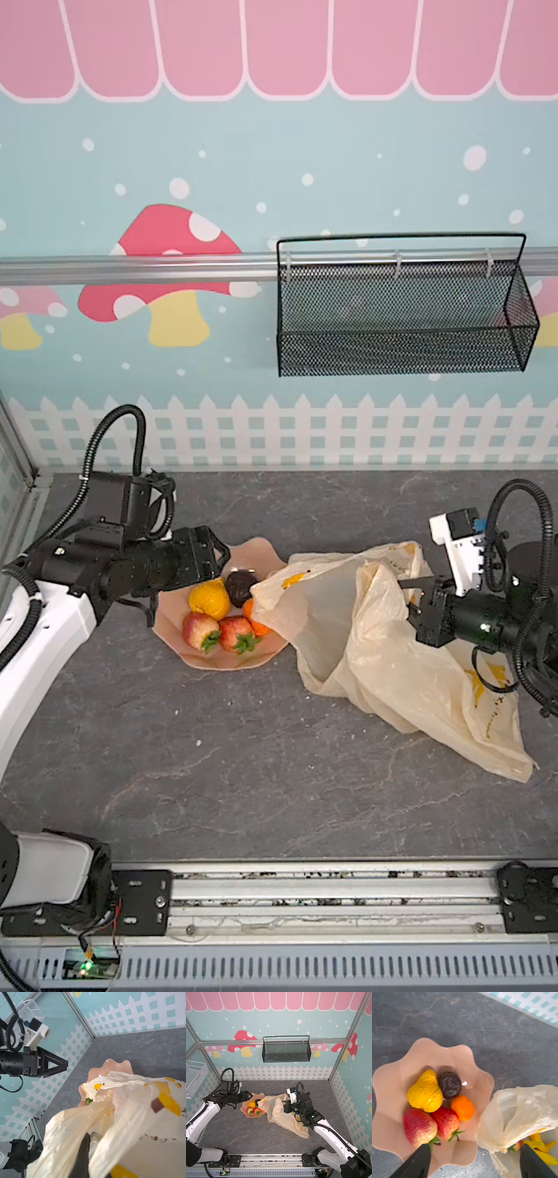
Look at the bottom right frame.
What's the distance to the pink wavy-edged dish at pixel (388, 1083) from the camera position, in cm? Answer in a sentence.
Along the camera's viewing axis, the pink wavy-edged dish at pixel (388, 1083) is 22.9 cm out.

What's the distance to the surface at (449, 1064) from the camera position, in cm? Answer in a sentence.
Along the camera's viewing axis, the surface at (449, 1064) is 30.1 cm out.

What's the distance to the surface at (417, 1073) from the camera position, in cm? Answer in a sentence.
Along the camera's viewing axis, the surface at (417, 1073) is 27.2 cm out.

What's the distance to the surface at (495, 1172) from the camera position, in cm? Answer in a sentence.
Along the camera's viewing axis, the surface at (495, 1172) is 34.3 cm out.

What's the distance to the surface at (531, 1048) from the camera position, in cm? Answer in a sentence.
Along the camera's viewing axis, the surface at (531, 1048) is 48.2 cm out.

What's the distance to the surface at (441, 1088) from the camera position, in cm? Answer in a sentence.
Along the camera's viewing axis, the surface at (441, 1088) is 26.5 cm out.

Find the distance between the surface at (379, 1040) and the camera. Measure in cm. Answer in a sentence.
The range from the camera to the surface at (379, 1040) is 27.4 cm.

